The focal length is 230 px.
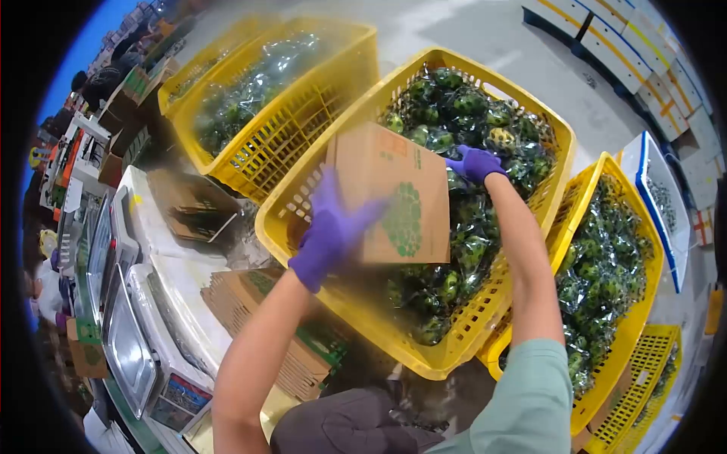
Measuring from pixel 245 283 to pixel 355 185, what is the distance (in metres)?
0.368

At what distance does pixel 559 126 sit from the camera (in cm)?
37.4

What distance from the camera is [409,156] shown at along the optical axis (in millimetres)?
347

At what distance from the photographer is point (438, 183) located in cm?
39.5

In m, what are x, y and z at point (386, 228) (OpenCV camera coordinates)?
(0.011, -0.004, 0.305)

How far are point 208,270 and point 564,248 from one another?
0.872 m

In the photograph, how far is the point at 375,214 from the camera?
0.282 metres

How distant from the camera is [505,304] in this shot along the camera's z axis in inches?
11.83

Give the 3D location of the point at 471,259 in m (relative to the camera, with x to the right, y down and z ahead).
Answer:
(0.178, 0.053, 0.421)

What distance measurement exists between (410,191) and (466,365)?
0.553m

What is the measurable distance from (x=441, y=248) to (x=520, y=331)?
0.644ft

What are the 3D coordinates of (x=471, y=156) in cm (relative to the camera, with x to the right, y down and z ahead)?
(17.8, -14.4, 40.3)

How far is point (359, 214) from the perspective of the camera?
270mm

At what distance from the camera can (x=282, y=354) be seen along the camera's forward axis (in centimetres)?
22.5

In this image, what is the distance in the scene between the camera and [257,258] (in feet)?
2.129

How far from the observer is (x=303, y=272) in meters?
0.237
